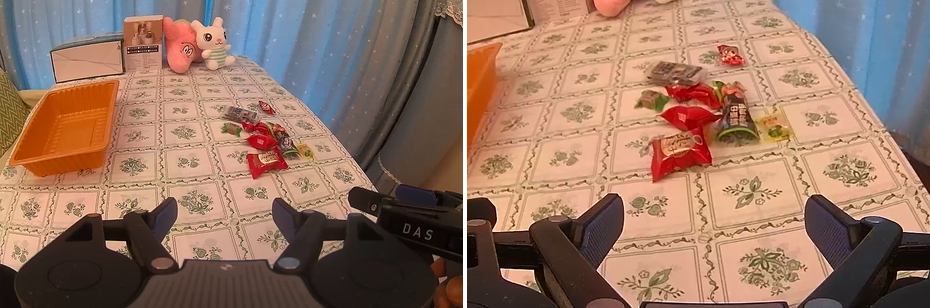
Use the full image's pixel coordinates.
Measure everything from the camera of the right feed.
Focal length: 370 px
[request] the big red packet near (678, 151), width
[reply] The big red packet near (678, 151) is approximately 3.7 cm in width.
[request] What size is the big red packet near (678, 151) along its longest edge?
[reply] Measured end to end, the big red packet near (678, 151) is approximately 6.1 cm.
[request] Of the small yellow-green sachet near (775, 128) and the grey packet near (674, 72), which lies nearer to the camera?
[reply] Between the grey packet near (674, 72) and the small yellow-green sachet near (775, 128), the nearer to the camera turns out to be the small yellow-green sachet.
